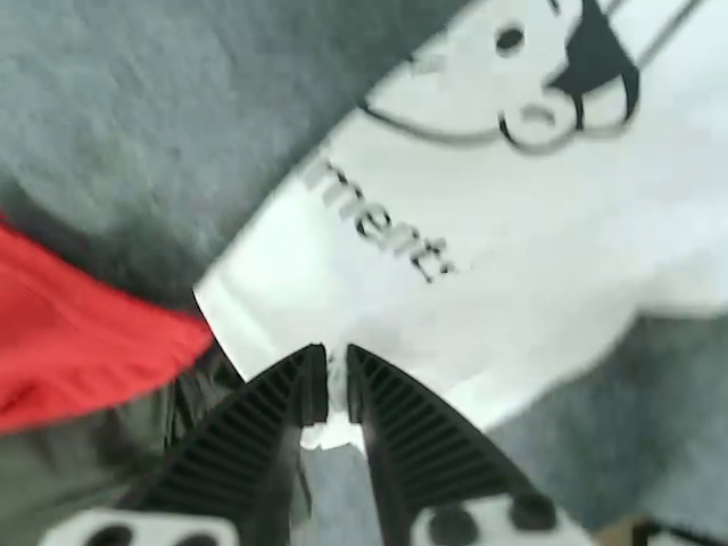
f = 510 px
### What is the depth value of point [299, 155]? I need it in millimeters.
roughly 215 millimeters

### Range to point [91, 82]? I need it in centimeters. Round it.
roughly 21 centimeters

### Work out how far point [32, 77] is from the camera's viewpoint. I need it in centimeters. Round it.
roughly 22 centimeters

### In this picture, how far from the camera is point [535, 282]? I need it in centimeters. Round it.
roughly 22 centimeters

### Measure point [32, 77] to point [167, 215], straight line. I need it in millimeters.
roughly 78 millimeters

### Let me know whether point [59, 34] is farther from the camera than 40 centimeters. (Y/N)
N

